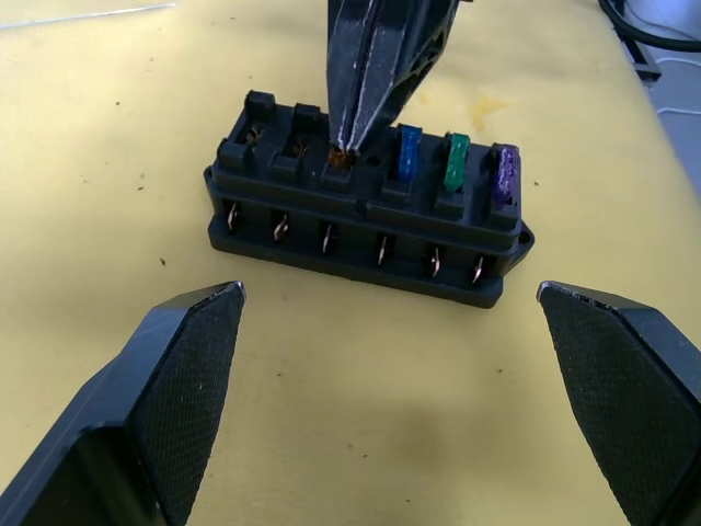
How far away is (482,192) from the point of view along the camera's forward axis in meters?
0.130

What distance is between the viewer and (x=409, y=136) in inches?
4.95

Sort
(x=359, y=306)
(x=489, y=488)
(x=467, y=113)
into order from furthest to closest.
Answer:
(x=467, y=113)
(x=359, y=306)
(x=489, y=488)

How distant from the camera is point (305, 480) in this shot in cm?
10.6

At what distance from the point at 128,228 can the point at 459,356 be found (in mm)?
115

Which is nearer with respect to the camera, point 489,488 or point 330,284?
point 489,488

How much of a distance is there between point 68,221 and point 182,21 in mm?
129

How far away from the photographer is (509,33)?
9.21 inches

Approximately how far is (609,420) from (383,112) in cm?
8.6

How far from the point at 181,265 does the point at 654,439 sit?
0.128 metres

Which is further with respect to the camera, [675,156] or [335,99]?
[675,156]

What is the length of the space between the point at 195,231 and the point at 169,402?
0.091m

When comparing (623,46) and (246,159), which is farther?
(623,46)

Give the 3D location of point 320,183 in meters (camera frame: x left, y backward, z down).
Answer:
(0.009, -0.124, -0.022)

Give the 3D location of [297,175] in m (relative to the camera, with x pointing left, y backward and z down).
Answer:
(0.015, -0.125, -0.025)

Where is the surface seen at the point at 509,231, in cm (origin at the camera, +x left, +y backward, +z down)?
(-4.5, -12.2, -0.8)

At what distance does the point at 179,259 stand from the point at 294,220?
1.61 inches

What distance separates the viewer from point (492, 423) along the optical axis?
116mm

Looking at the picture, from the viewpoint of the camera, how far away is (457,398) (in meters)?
0.121

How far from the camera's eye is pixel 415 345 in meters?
0.131

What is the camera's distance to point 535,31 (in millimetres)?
238

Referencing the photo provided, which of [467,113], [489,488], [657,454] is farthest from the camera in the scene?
[467,113]

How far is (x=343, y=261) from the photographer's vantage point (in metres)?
0.137
